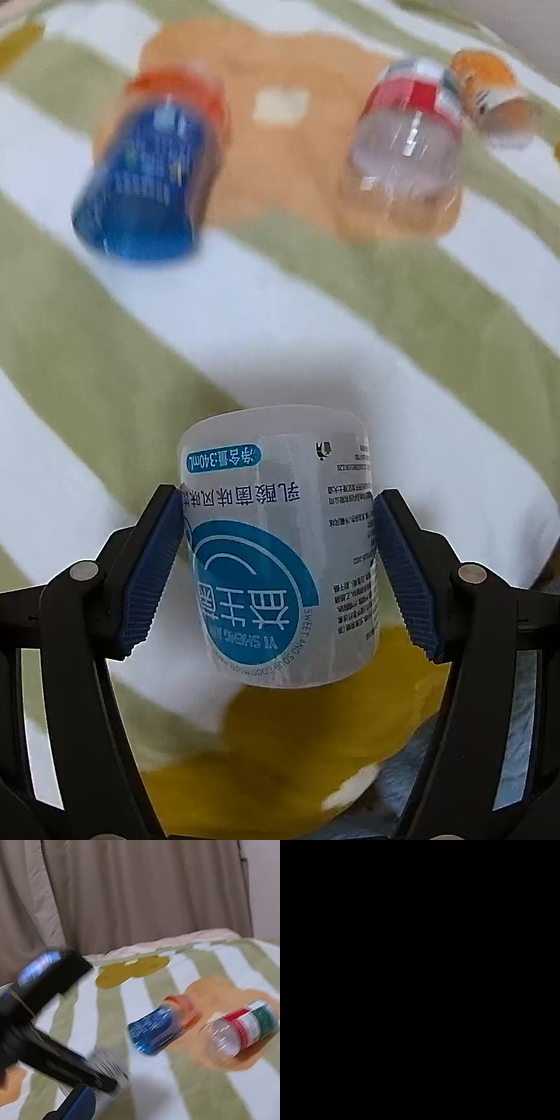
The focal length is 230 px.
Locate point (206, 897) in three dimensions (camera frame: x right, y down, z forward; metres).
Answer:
(0.312, -0.428, 1.094)

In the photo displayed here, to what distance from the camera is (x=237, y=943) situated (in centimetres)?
63.3

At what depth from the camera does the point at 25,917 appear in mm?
938

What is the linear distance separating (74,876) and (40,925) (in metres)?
0.26

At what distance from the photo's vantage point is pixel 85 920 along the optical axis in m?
1.05

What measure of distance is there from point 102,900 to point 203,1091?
3.094ft

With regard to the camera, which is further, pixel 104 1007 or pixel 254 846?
pixel 254 846

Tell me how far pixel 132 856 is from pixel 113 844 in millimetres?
109

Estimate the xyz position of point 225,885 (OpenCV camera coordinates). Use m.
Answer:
(0.410, -0.504, 1.077)

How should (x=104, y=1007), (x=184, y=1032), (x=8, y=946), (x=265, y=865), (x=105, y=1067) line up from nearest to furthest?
1. (x=105, y=1067)
2. (x=184, y=1032)
3. (x=104, y=1007)
4. (x=265, y=865)
5. (x=8, y=946)

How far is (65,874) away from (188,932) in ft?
2.22

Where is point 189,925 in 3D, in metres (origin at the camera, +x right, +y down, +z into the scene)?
(0.239, -0.281, 1.134)

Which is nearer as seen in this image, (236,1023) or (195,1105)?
(195,1105)

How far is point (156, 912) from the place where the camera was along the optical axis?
42.90 inches

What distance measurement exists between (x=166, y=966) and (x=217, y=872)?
701 millimetres

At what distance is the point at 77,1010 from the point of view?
24.05 inches

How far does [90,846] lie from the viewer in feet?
2.97

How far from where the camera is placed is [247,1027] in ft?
0.96

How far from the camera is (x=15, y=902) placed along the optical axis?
898 millimetres

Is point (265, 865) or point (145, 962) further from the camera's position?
point (265, 865)

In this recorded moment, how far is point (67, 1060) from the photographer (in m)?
0.18

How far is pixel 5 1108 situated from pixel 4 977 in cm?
81.1

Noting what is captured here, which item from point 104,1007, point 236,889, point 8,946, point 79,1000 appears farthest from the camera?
point 236,889
